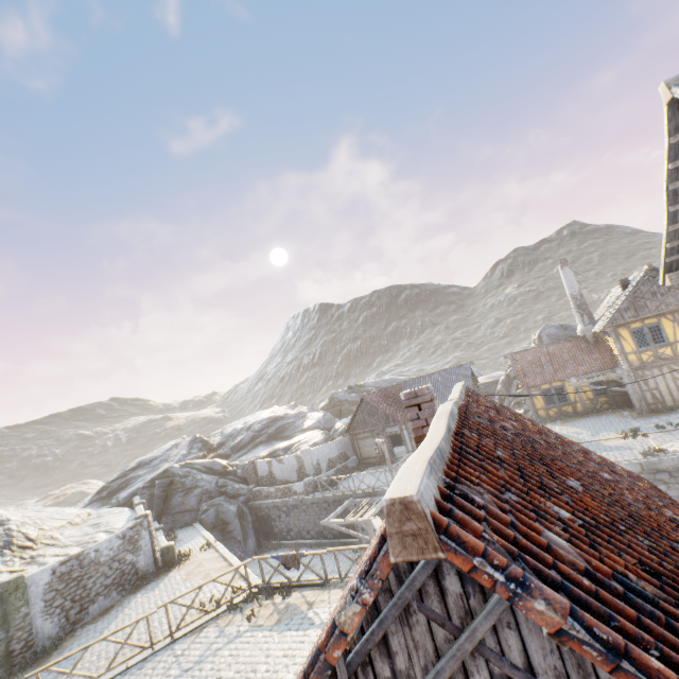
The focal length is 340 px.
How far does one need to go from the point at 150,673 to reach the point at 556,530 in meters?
14.3

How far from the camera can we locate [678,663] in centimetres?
155

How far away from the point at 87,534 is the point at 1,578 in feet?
24.4

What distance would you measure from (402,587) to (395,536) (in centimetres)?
98

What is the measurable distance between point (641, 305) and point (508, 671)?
88.2ft

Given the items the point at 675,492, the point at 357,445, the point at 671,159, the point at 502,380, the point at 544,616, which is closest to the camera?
the point at 544,616

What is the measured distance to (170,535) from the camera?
2488cm

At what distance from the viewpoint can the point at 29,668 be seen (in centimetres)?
1280

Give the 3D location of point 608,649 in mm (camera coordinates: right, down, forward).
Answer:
(1167, 1346, 1473)

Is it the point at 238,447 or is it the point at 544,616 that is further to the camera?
the point at 238,447

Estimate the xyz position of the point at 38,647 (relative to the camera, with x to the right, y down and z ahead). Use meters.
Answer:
(-12.11, 12.40, 13.66)

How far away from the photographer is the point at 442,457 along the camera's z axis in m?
2.70

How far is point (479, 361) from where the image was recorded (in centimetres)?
7500

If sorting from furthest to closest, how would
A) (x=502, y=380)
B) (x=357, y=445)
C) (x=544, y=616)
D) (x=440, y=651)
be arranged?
1. (x=502, y=380)
2. (x=357, y=445)
3. (x=440, y=651)
4. (x=544, y=616)

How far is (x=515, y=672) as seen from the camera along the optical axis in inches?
85.0

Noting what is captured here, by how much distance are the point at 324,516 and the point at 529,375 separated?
780 inches

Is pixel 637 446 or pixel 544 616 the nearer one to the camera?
pixel 544 616

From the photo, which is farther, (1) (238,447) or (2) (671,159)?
(1) (238,447)

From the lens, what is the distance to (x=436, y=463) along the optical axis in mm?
2432

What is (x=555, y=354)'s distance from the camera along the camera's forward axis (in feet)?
91.8

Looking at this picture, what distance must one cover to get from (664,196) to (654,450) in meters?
14.3

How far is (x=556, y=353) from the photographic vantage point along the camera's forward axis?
27938 mm

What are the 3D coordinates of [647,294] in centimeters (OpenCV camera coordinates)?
(1945, -285, 2142)
